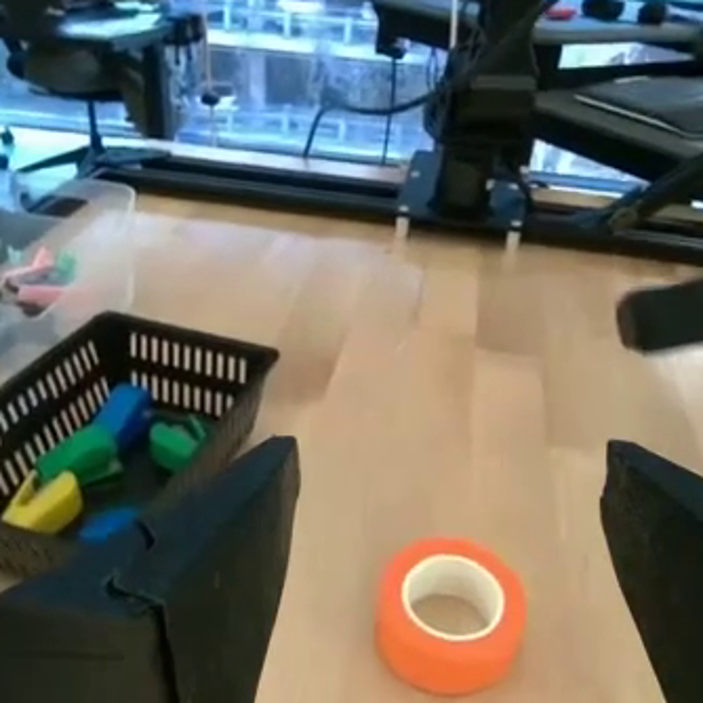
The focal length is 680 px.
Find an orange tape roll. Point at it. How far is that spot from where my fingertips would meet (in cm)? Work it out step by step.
Where the fingertips would meet: at (446, 469), depth ≈ 11.0 cm
Orange tape roll: at (449, 661), depth ≈ 26.8 cm
Ahead = object depth - fingertip depth = 26.8 - 11.0 = 15.8 cm
Right of the fingertips ≈ 1.6 cm
Down from the fingertips ≈ 10.4 cm
Total distance = sqrt(ahead^2 + right^2 + down^2) = sqrt(15.8^2 + 1.6^2 + 10.4^2) = 19.0 cm
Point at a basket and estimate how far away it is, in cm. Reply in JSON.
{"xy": [201, 371], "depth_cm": 39.1}
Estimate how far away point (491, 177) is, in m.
0.658
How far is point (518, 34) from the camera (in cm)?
54.9
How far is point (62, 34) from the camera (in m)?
1.789
